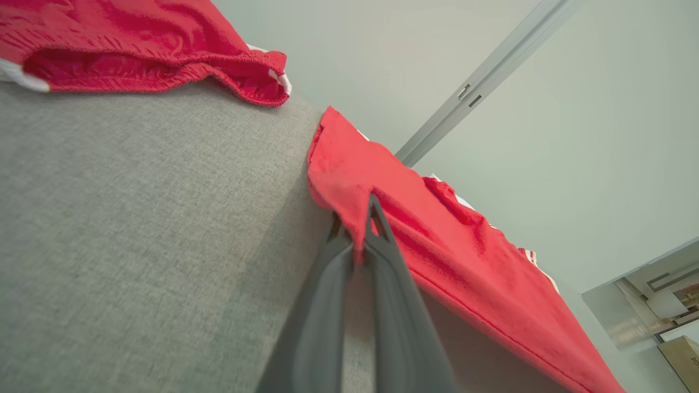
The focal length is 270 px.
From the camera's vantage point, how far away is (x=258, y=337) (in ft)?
0.414

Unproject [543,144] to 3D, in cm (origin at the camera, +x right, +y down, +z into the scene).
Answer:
(46.5, -10.4, 63.1)

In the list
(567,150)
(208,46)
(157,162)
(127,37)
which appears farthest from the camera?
(567,150)

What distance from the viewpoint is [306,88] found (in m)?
0.616

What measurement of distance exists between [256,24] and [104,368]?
0.594 metres

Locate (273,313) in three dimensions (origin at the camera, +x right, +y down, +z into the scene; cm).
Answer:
(-3.9, 6.5, 13.7)

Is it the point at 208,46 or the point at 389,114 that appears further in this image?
the point at 389,114

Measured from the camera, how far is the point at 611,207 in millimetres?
714

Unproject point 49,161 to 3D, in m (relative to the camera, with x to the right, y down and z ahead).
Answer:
(-0.139, -0.012, 0.117)

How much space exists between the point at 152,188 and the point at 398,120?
58.4 cm

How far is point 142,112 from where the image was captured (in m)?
0.166

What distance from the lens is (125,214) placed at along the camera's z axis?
124 mm

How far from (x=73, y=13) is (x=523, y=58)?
654 mm

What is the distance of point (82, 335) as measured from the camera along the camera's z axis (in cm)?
9.1

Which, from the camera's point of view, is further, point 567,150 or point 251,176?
point 567,150

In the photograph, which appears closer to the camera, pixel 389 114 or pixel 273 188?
pixel 273 188

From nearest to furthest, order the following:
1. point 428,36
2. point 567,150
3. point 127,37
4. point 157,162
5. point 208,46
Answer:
1. point 157,162
2. point 127,37
3. point 208,46
4. point 428,36
5. point 567,150

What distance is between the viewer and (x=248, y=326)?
0.415 feet

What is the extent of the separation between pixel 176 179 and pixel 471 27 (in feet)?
1.859

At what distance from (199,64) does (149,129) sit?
0.073 m

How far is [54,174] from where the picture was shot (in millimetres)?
115

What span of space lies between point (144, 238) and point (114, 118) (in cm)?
8.2

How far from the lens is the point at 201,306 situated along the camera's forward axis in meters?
0.120
